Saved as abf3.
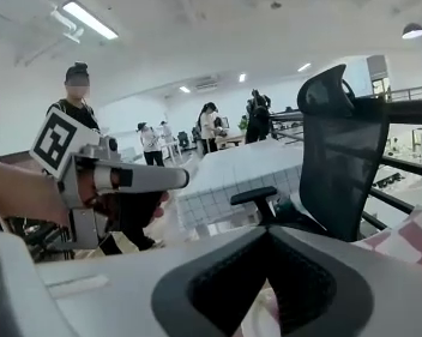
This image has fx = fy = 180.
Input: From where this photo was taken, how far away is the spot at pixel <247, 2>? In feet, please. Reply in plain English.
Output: It's roughly 9.4 feet from the lens.
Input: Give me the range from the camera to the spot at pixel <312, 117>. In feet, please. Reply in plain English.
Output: Somewhere near 2.3 feet.
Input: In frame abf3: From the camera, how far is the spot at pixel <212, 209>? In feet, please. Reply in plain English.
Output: It's roughly 3.3 feet from the lens.
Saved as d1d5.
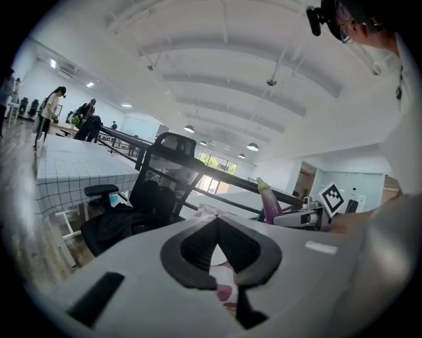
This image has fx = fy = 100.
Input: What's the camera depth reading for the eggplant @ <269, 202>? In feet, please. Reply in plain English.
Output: Somewhere near 0.7 feet.
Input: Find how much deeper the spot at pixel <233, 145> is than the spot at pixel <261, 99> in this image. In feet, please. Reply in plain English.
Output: 12.0 feet farther.
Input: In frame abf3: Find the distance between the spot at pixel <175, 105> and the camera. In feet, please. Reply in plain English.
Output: Close to 18.8 feet.
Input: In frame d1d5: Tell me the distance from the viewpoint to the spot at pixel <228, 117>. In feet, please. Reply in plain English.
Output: That's 14.6 feet.
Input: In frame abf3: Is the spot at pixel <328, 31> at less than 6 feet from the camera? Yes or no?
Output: No
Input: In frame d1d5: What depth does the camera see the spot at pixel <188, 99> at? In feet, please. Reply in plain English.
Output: Approximately 13.6 feet.
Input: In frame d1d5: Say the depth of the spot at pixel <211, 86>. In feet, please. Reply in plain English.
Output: The spot at pixel <211, 86> sits about 10.1 feet away.
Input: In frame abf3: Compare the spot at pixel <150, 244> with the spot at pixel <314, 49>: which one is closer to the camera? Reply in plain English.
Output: The spot at pixel <150, 244>, I think.
